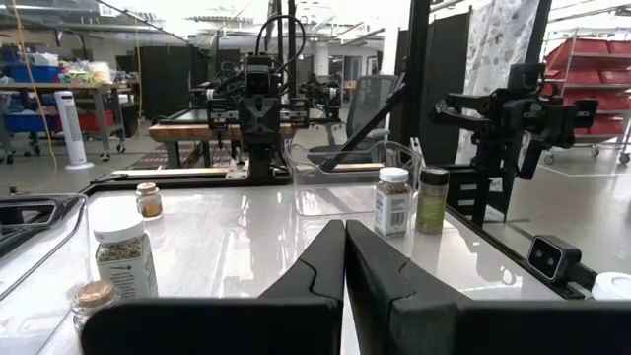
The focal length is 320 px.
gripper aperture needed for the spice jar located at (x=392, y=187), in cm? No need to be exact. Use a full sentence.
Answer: The spice jar located at (x=392, y=187) has a width of 5 centimetres.
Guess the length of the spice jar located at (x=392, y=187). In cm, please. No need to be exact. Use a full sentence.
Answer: Based on the photo, the length of the spice jar located at (x=392, y=187) is estimated at 11 centimetres.
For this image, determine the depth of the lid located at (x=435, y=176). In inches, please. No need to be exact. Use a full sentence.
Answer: The lid located at (x=435, y=176) appears at a camera distance of 20 inches.
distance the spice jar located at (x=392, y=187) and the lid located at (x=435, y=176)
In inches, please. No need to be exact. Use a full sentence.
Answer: Taking depth into account, the spice jar located at (x=392, y=187) and the lid located at (x=435, y=176) are 3 inches apart.
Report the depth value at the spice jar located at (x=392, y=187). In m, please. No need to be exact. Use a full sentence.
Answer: The distance between the lens and the spice jar located at (x=392, y=187) is 0.50 metres.
